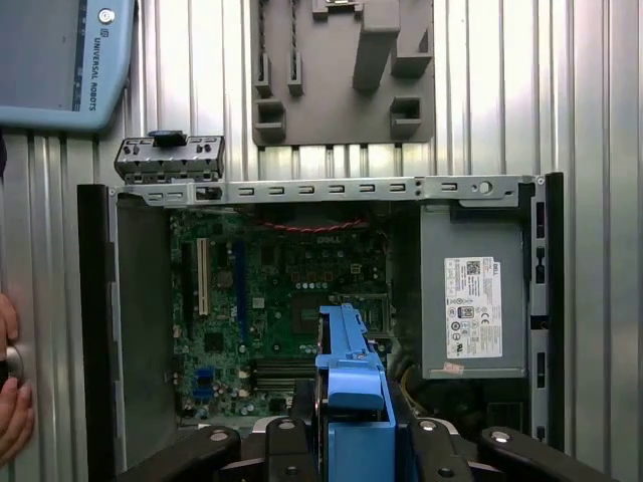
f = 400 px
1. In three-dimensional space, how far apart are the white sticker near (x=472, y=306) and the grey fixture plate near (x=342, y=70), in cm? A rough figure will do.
30 cm.
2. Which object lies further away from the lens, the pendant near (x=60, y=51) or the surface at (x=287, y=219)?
The pendant near (x=60, y=51).
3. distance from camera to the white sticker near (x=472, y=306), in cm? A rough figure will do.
30 cm.
